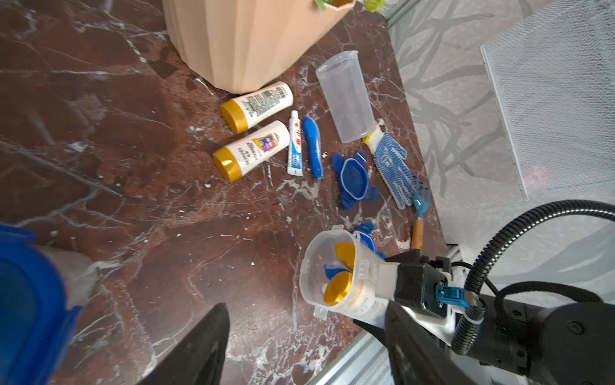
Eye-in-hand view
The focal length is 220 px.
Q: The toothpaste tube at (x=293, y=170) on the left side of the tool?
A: yes
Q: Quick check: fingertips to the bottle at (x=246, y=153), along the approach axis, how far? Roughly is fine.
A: ~22 centimeters
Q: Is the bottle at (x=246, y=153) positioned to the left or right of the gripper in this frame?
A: left
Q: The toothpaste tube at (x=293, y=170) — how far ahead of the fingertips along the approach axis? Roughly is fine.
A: ~27 centimeters
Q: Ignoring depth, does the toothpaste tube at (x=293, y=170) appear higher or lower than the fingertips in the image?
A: higher
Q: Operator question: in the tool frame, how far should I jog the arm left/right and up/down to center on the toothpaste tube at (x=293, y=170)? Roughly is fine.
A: left 2 centimeters and down 4 centimeters
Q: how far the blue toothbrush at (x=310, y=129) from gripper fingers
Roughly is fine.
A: ~33 centimeters
